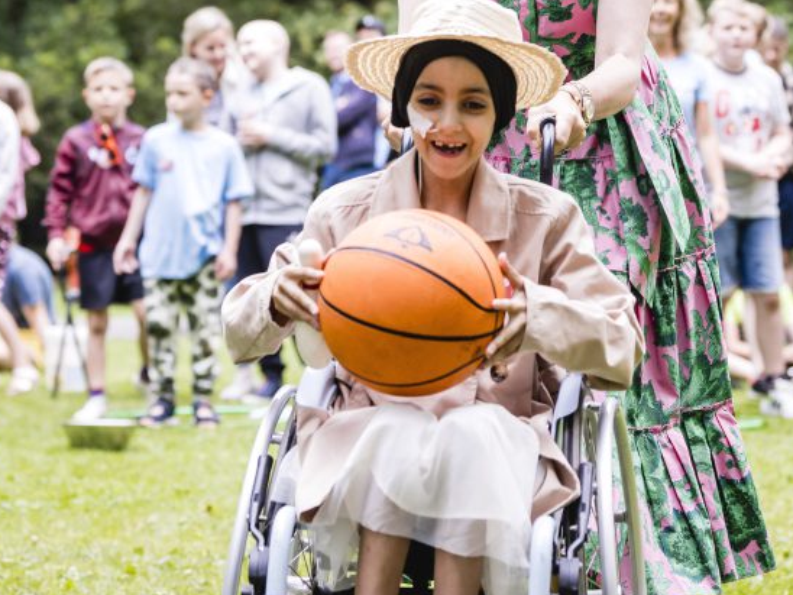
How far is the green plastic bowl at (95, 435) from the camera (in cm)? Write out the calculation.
Edge pixels: (63, 427), (136, 427)
Actual size: about 36.8 cm
Apparent size = 136 - 63 = 73 px
Focal length: about 1870 px
Depth = focal length * actual size / apparent size = 1870 * 36.8 / 73 = 942.7 cm
